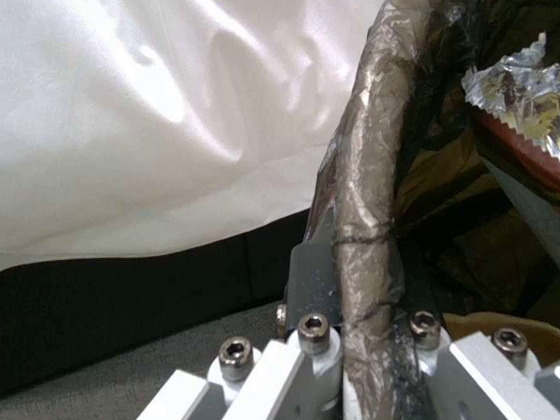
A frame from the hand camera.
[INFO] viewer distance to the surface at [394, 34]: 4.3 inches
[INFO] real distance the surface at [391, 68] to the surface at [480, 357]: 2.4 inches
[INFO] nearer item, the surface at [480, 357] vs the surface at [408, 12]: the surface at [480, 357]
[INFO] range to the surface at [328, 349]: 3.8 inches
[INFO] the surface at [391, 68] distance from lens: 4.3 inches
